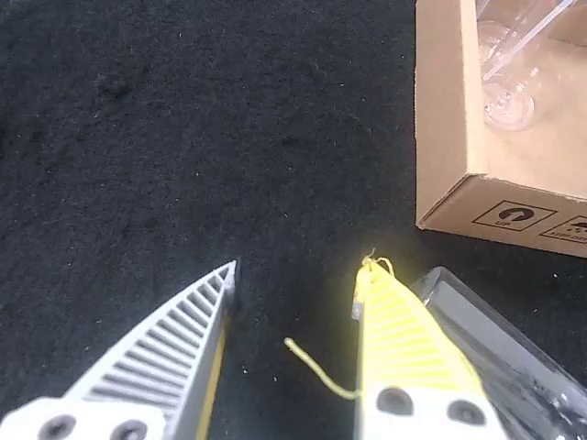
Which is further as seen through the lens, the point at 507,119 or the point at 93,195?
the point at 507,119

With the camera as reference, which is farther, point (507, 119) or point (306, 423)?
point (507, 119)

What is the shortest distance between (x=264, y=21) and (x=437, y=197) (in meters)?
0.143

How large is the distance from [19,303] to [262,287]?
9.5cm

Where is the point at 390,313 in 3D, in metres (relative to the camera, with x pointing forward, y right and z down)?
(0.111, 0.028, 0.026)

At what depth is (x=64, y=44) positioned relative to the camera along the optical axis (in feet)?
0.708

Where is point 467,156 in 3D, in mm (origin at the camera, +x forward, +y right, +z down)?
(159, 70, -22)

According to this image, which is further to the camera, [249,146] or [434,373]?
[249,146]

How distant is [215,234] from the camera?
0.605 feet

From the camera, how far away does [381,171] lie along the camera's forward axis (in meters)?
0.210

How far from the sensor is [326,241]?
19.1 cm

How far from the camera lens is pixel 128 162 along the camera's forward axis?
0.193 m

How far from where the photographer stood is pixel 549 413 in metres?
0.145

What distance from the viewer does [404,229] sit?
0.651 ft

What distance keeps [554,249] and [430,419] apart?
15.9 centimetres

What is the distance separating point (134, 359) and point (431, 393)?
62 millimetres

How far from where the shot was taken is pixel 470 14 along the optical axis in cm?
19.1

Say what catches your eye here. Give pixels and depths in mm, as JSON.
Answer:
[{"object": "black desk", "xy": [138, 137], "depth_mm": 199}]
